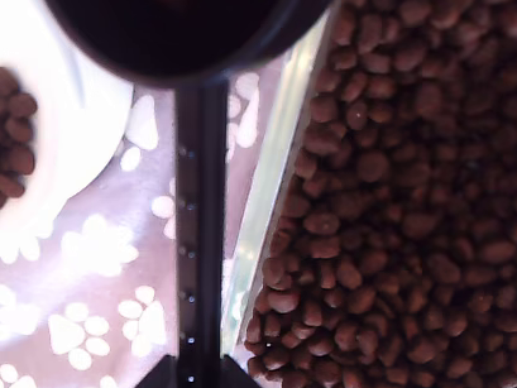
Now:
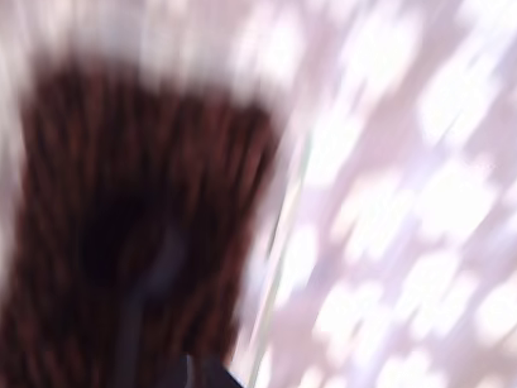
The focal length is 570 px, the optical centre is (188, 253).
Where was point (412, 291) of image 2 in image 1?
out of view
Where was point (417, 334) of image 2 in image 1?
out of view
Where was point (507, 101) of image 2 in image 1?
out of view
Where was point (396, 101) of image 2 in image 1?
out of view
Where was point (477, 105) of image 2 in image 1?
out of view
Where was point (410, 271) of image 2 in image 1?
out of view
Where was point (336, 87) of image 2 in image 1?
out of view
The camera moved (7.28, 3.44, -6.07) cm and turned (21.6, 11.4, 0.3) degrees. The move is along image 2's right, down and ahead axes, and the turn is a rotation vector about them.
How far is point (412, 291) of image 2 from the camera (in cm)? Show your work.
Same point in image 1: out of view, so can't triangulate
Depth: about 27.1 cm
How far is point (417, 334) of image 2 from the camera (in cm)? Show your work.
Same point in image 1: out of view, so can't triangulate
Depth: about 27.3 cm
